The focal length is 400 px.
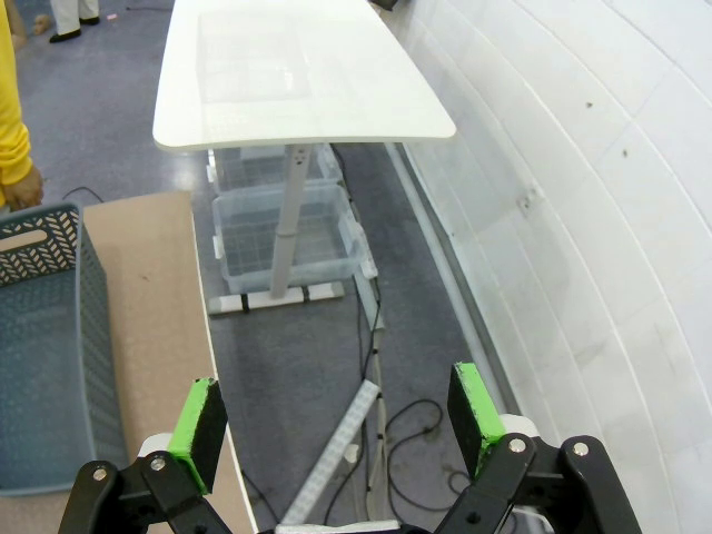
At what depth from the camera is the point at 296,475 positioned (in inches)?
46.35

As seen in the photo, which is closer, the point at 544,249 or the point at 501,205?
the point at 544,249

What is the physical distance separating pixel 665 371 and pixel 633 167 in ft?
1.716

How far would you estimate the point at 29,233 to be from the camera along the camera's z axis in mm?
400

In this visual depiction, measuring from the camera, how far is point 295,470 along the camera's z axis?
1.186 meters

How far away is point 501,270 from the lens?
4.660 ft

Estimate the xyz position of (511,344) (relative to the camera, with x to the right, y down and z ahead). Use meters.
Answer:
(0.573, 0.253, 1.408)

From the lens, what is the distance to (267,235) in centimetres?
154.5

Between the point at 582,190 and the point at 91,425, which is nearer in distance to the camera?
the point at 91,425

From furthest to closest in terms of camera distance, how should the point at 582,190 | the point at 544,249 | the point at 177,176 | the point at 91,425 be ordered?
the point at 177,176 > the point at 544,249 > the point at 582,190 > the point at 91,425

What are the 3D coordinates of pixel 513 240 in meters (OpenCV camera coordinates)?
(0.545, -0.122, 1.329)

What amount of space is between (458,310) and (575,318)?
56.3cm

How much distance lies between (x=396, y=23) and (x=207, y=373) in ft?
6.550

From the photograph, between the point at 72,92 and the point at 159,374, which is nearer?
the point at 159,374

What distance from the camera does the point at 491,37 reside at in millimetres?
1211

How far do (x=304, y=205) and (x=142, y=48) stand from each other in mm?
1761

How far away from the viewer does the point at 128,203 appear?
52.8 centimetres

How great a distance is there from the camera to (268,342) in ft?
4.543

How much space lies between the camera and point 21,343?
15.13 inches

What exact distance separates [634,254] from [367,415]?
971 millimetres

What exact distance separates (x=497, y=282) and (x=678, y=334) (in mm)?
747

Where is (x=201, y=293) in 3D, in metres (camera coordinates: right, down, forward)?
(-0.194, 0.022, 0.485)

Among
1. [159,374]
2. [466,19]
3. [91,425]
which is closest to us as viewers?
[91,425]
